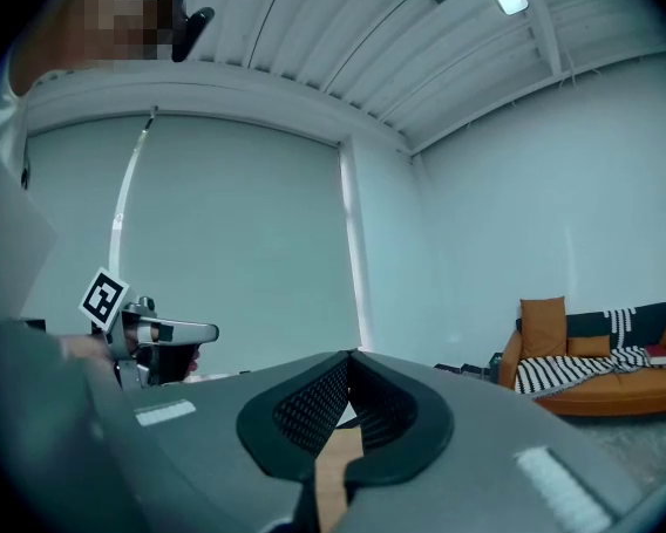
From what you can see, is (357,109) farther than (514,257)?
Yes

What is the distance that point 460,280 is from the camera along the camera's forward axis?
159.5 centimetres

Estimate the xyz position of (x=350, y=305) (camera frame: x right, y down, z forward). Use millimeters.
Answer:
(139, 322, 1444)

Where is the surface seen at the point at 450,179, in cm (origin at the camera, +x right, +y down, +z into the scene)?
(130.4, -98.5, 161.9)

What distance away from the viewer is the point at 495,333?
1266 millimetres

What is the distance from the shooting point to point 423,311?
1640mm

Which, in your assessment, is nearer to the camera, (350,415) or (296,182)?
(350,415)

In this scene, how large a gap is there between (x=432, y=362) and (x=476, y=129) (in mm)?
2648

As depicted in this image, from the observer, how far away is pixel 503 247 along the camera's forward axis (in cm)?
122.3

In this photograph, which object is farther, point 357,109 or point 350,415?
point 357,109

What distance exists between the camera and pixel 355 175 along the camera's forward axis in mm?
1463

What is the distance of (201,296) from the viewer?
955 millimetres

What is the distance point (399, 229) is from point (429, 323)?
3.471 ft

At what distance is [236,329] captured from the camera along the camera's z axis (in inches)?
40.33

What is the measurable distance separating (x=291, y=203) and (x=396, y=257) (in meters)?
1.018

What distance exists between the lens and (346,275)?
4.820ft

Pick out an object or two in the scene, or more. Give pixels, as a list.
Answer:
- table [330, 479]

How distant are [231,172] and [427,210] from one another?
2.021 meters
